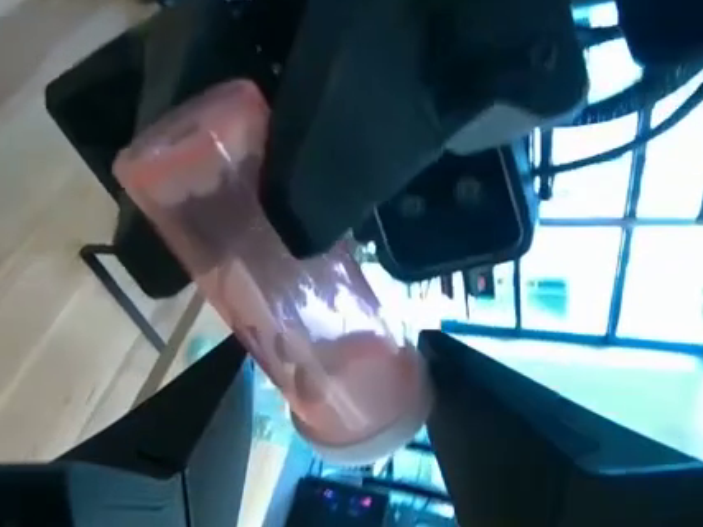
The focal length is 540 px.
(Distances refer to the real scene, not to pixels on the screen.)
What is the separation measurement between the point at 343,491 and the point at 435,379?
296.9 centimetres

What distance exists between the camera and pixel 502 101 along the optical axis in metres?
0.12

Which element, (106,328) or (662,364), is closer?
(106,328)

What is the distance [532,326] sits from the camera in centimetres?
484.1

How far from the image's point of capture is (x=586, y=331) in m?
4.72

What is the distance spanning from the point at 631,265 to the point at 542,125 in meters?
4.47

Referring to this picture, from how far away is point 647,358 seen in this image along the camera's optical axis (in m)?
4.58

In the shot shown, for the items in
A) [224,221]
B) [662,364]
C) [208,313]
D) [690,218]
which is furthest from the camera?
[662,364]

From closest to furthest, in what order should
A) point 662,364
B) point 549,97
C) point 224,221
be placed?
point 224,221, point 549,97, point 662,364

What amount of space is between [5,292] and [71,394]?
0.11m

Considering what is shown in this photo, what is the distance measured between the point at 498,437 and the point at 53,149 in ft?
1.41

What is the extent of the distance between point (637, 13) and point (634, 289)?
15.159 ft

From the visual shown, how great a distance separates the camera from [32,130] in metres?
0.38

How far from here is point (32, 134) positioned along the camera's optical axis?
0.38 meters

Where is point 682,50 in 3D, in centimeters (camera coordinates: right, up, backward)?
(7.3, 4.8, -12.7)

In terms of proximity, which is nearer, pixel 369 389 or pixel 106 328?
pixel 369 389

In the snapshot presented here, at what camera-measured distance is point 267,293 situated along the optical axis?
3.53 inches

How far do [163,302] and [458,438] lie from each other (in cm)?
49.4

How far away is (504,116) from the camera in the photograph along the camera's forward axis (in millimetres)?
126

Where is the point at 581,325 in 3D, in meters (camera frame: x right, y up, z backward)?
(1.908, -0.516, -4.695)

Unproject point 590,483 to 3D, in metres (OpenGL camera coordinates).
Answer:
(0.025, -0.023, -0.059)

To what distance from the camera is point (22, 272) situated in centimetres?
37.8

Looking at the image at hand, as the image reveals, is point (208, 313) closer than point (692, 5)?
No
